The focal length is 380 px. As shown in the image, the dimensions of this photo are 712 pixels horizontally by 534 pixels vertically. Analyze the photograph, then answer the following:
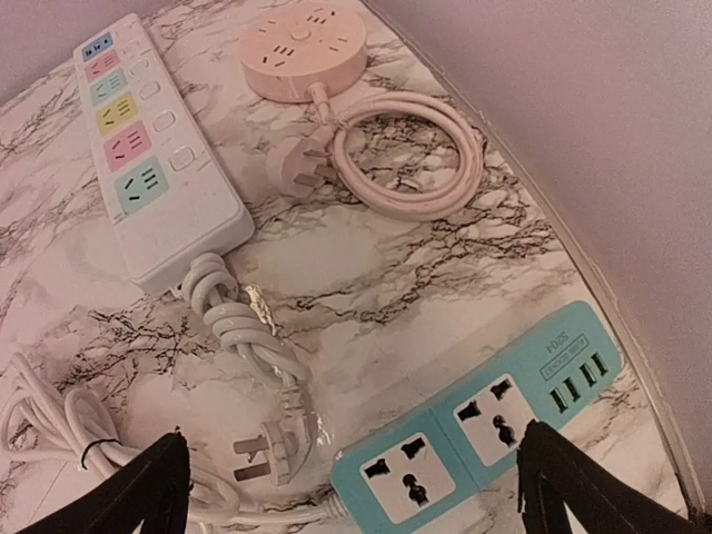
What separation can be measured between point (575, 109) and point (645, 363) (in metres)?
0.17

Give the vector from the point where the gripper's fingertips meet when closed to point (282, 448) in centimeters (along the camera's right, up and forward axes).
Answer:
(-3.3, -3.9, 7.9)

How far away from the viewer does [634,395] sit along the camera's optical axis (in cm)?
18.4

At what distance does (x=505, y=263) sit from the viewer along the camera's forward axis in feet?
0.71

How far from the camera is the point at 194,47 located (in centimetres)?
30.2

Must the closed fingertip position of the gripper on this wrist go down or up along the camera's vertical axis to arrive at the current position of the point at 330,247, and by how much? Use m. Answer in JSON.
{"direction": "up", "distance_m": 0.062}

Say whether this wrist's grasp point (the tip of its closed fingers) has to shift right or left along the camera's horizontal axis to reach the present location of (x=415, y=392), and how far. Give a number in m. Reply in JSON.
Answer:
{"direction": "right", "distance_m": 0.035}

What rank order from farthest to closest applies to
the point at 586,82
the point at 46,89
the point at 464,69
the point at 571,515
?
the point at 46,89, the point at 464,69, the point at 586,82, the point at 571,515

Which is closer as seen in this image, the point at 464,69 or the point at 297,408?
the point at 297,408

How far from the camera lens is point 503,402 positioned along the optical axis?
16.4cm

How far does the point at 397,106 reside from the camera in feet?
0.81

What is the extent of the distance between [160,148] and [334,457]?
0.21 meters

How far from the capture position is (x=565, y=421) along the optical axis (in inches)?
6.23

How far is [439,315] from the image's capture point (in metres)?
0.21

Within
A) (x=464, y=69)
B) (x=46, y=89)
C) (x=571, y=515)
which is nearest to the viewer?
(x=571, y=515)

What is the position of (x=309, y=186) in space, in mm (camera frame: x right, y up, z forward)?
(-22, 46, 225)

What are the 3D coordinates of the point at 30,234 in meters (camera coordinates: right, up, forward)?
(-0.261, 0.025, 0.242)

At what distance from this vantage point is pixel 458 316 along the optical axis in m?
0.21

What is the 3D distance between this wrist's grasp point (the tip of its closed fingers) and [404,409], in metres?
0.10

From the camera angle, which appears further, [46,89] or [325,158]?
[46,89]

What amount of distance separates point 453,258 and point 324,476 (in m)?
0.14

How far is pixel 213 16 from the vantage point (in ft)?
1.05

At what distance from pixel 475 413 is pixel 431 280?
80mm

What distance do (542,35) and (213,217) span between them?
23.6 centimetres

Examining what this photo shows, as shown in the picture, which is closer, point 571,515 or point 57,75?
point 571,515

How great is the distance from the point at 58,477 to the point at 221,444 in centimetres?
13.1

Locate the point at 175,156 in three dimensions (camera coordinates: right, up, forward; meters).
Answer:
(-0.108, 0.068, 0.219)
